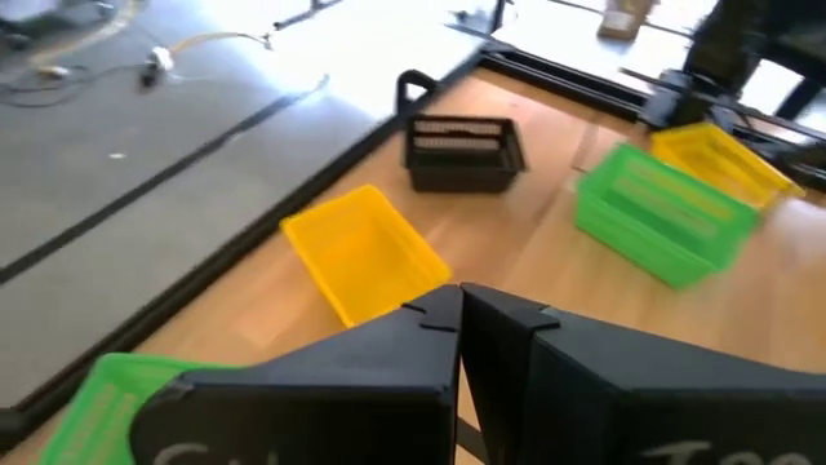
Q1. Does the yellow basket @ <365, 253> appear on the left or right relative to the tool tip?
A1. left

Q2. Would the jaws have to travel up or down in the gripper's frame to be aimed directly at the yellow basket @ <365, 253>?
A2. down

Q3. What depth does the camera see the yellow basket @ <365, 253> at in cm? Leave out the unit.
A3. 48.3

